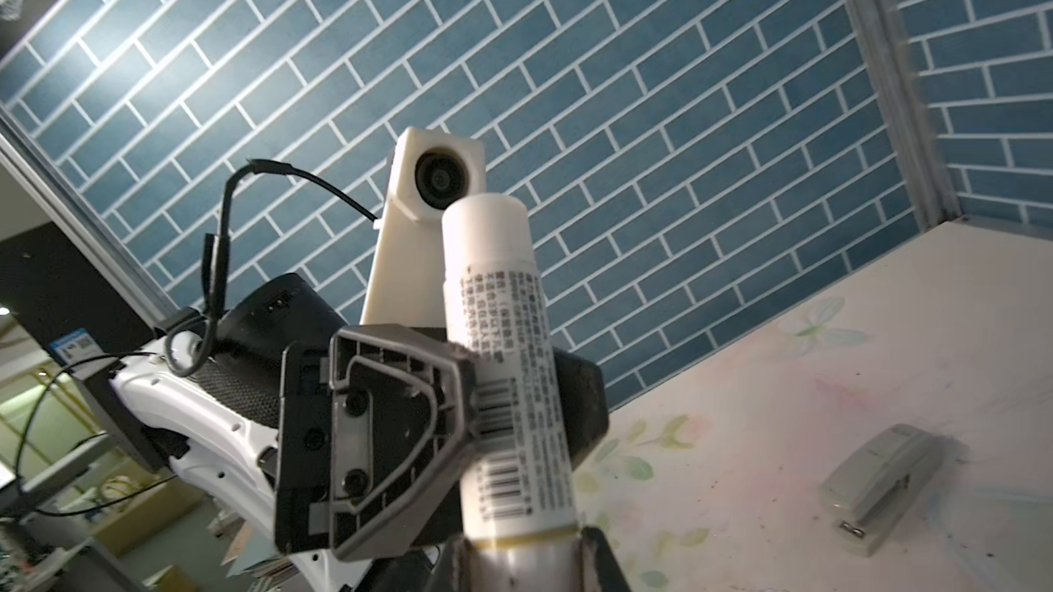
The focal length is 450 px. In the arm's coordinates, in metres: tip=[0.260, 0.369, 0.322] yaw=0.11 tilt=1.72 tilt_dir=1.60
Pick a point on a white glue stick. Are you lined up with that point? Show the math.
White glue stick: pixel (498, 356)
Spot straight below the gripper: (516, 554)
Gap right in the image: about 0.015 m (measured parallel to the ground, though from here the point appears left of the landing spot)
Gap up in the image: about 0.015 m
Image right, in the arm's axes = (cos(yaw), sin(yaw)) = (cos(0.11), sin(0.11)) = (0.994, 0.110)
Image up, in the arm's axes = (-sin(yaw), cos(yaw)) = (-0.110, 0.994)
Move = gap right * image right + gap up * image up = 0.015 * (0.994, 0.110) + 0.015 * (-0.110, 0.994) = (0.013, 0.017) m
New position = tip + move = (0.260, 0.369) + (0.013, 0.017) = (0.273, 0.386) m
Length of the move = sqrt(0.013^2 + 0.017^2) = 0.021 m
Lined up (within 0.02 m)? 0.021 >= 0.02, so no
